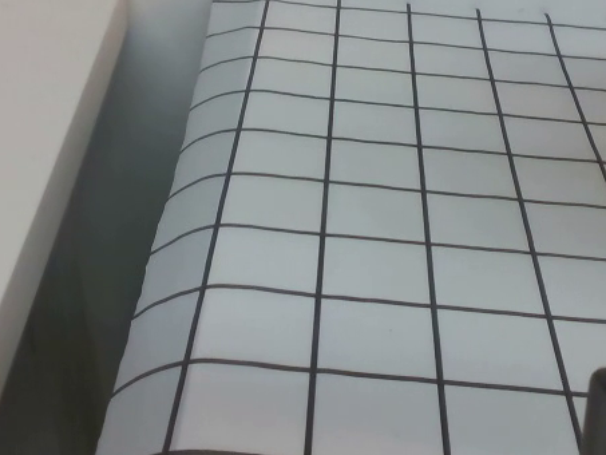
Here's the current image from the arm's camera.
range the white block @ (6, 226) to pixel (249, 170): 112 mm.
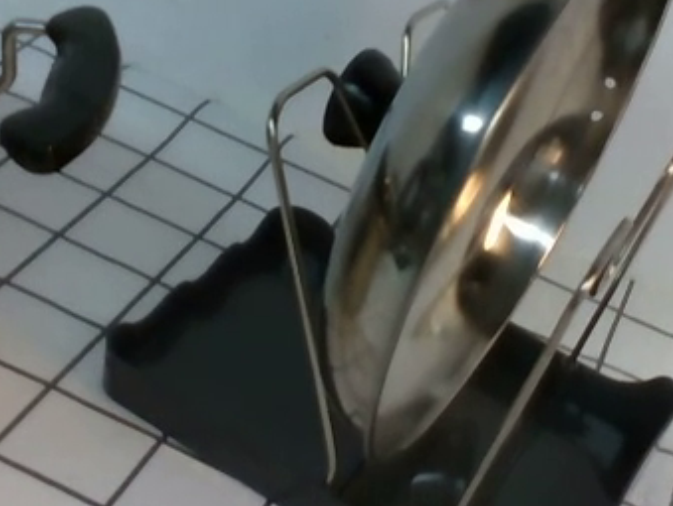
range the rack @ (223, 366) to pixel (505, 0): 228 mm.
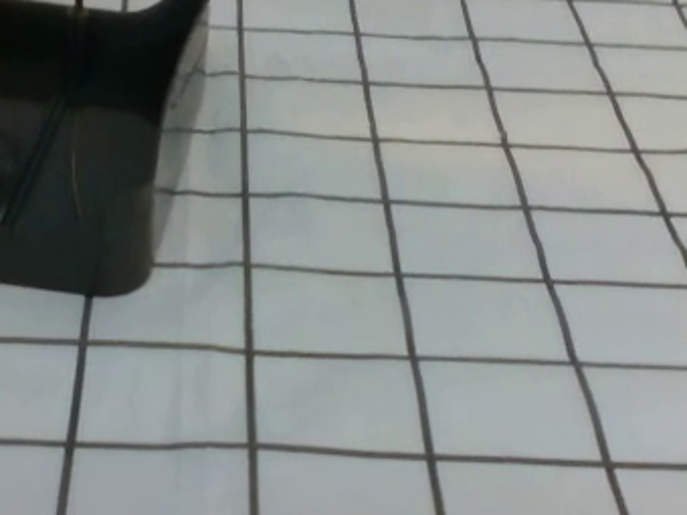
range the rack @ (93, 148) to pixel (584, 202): 173 mm.
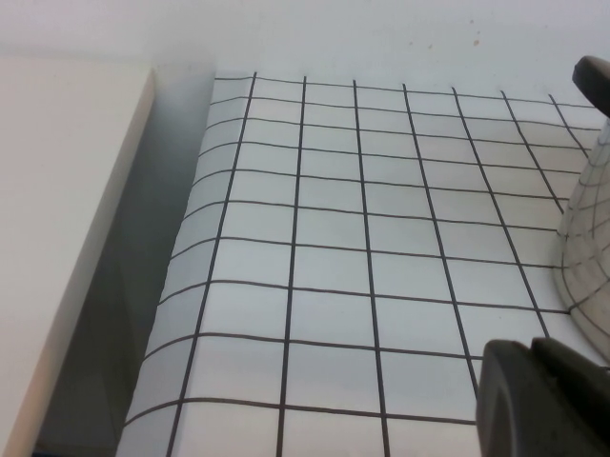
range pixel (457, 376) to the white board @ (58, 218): 255 mm.
